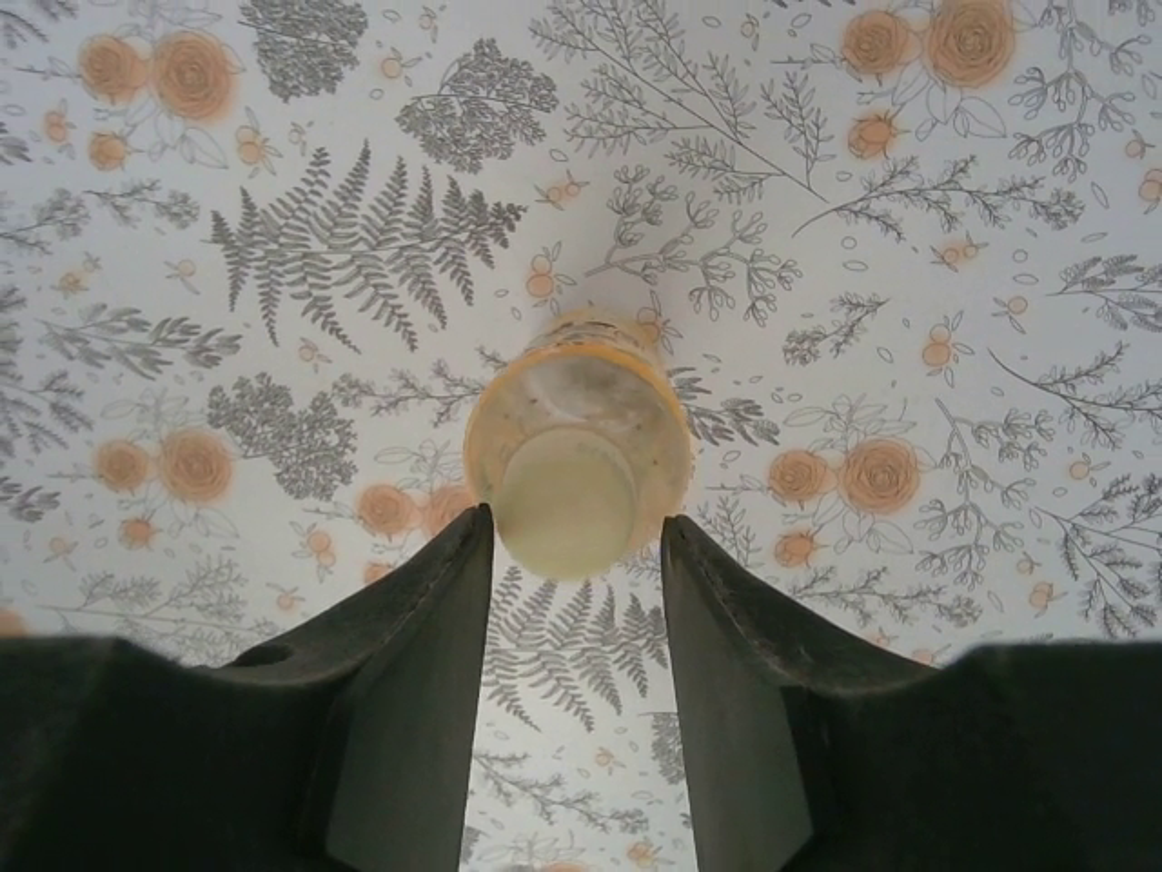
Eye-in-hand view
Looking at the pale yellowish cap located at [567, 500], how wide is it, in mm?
30 mm

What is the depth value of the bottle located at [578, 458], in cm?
15.4 cm

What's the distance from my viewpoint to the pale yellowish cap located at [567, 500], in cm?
15.4 cm

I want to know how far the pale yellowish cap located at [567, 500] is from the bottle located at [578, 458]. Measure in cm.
0.9 cm

